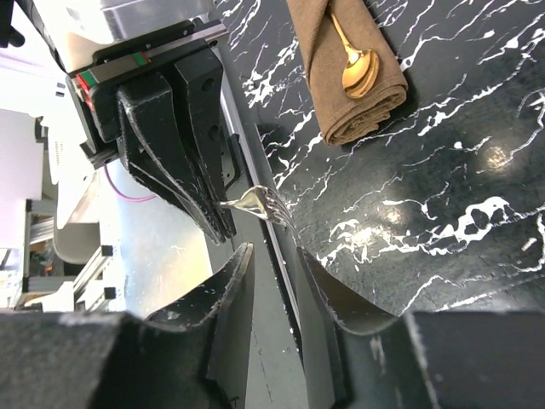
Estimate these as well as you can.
Going to the spoon near [360, 72] and then back again, does the gripper move rightward first, in the camera's view?
(A) yes
(B) no
A
If a lamp at the camera lit two equally pale objects, which would get less light, the fork near [261, 202] or the spoon near [360, 72]?
(A) the spoon
(B) the fork
A
If the photo is revealed on screen with an upward wipe, which of the spoon near [360, 72] or the fork near [261, 202] shows up first?
(A) the fork
(B) the spoon
A
In a depth map coloured red for near and blue for far, would the fork near [261, 202] be redder than the spoon near [360, 72]?
(A) yes
(B) no
A
To grab the spoon near [360, 72], should the gripper move toward the left or right side of the image?
(A) left
(B) right
B
